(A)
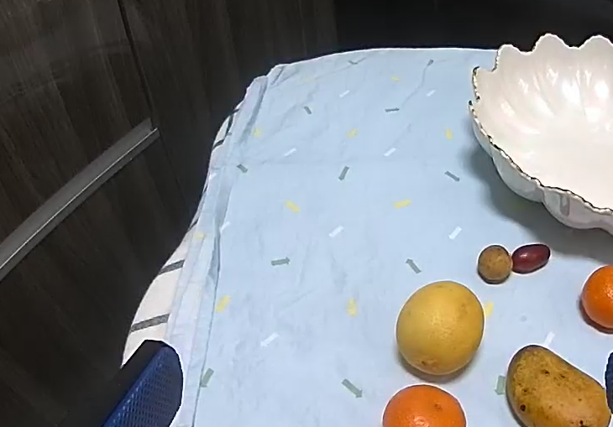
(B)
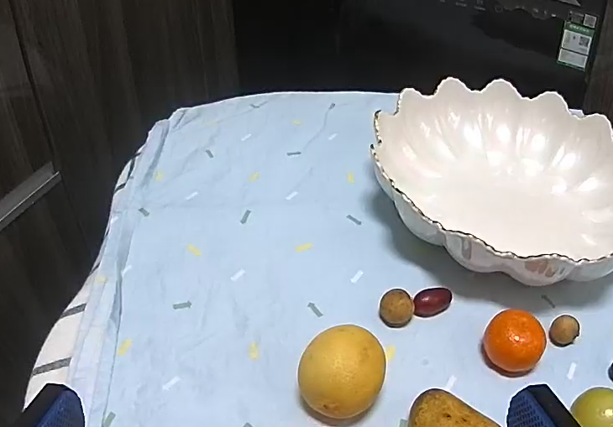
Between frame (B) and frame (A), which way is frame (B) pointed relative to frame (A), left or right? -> right
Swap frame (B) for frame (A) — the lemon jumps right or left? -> right
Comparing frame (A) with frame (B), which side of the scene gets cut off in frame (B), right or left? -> left
